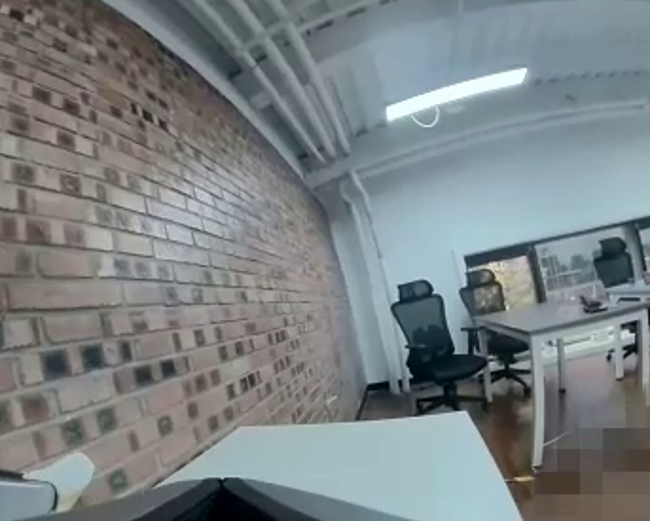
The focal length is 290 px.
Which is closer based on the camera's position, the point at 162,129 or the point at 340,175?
the point at 162,129

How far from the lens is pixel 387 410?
2612 millimetres

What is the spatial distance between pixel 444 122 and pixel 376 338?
8.226 ft

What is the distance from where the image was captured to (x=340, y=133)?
2.79 metres

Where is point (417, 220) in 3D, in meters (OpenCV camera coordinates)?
(1.101, -0.483, 3.607)

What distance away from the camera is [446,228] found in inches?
139.70

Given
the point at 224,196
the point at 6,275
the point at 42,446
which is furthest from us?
the point at 224,196

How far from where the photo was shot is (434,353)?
2.50 meters

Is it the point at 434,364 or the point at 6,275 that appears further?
the point at 434,364

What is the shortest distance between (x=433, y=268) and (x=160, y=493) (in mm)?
3681

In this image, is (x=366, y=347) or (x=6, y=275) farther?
(x=366, y=347)

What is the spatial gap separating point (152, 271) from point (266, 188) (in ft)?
4.04

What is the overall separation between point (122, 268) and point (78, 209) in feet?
0.51

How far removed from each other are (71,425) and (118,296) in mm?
278

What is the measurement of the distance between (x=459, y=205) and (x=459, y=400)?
2.19 metres

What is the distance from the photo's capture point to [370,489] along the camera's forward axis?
13.86 inches

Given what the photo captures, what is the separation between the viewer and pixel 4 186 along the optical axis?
11.80 inches

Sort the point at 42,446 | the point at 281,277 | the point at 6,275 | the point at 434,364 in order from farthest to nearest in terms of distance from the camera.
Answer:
1. the point at 434,364
2. the point at 281,277
3. the point at 6,275
4. the point at 42,446

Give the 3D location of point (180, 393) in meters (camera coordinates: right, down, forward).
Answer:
(-0.324, 0.302, 0.549)

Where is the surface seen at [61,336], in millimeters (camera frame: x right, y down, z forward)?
(-425, 103, 323)

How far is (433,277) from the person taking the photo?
137.18 inches

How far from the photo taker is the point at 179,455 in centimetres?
46.7

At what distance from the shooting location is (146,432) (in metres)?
0.41
